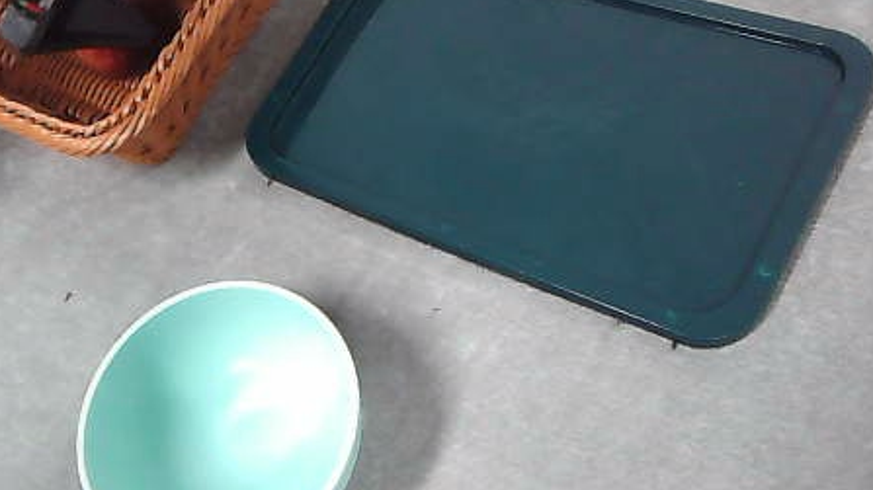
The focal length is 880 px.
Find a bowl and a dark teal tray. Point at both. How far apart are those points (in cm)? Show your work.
Bowl: at (217, 438), depth ≈ 40.4 cm
Dark teal tray: at (620, 145), depth ≈ 40.7 cm
Offset across the image ≈ 22.9 cm
Depth offset = 40.7 - 40.4 = 0.3 cm
Total distance = √(offset across the image² + depth offset²) = √(22.9² + 0.3²) = 22.9 cm
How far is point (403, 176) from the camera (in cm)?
43.3
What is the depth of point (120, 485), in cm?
37.0
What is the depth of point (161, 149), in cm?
47.2
